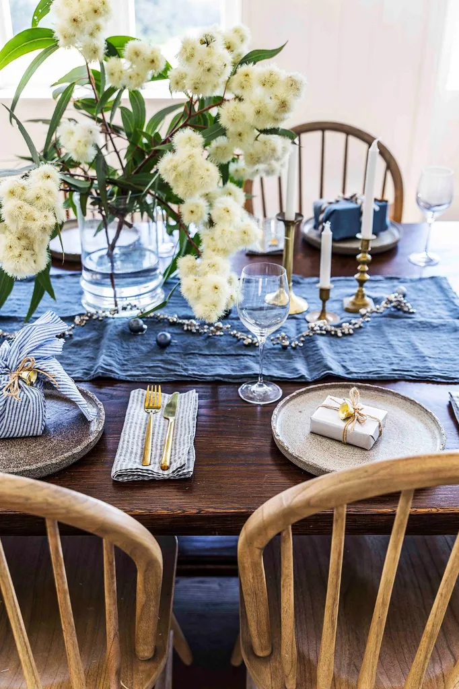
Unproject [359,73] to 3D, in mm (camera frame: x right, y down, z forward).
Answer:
(563, -1178, 2822)

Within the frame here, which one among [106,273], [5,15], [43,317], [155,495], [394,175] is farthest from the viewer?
[5,15]

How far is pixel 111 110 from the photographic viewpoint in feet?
3.65

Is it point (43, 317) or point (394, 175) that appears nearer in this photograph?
point (43, 317)

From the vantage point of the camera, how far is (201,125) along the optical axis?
113 cm

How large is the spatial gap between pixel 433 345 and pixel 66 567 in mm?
757

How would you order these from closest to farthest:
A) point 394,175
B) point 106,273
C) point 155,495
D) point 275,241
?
point 155,495 < point 106,273 < point 275,241 < point 394,175

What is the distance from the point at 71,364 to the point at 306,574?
21.1 inches

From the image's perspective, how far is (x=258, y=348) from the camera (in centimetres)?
121

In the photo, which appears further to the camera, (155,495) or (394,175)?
(394,175)

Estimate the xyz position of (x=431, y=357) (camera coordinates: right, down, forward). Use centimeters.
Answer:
(36, 2, 116)

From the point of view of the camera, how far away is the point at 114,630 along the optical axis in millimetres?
746

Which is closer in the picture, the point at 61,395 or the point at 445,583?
the point at 445,583

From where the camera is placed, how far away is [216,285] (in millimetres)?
975

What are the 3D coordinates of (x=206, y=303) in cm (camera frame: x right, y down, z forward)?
(-3, -6, 98)

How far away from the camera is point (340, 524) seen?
0.64 m

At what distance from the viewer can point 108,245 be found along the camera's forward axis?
1207 mm

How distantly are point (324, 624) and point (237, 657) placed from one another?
0.61m

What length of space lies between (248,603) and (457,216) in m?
2.81

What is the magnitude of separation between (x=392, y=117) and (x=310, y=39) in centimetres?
51

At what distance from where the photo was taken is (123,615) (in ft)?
3.19

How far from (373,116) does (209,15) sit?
91 centimetres

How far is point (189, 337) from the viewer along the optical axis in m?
1.25
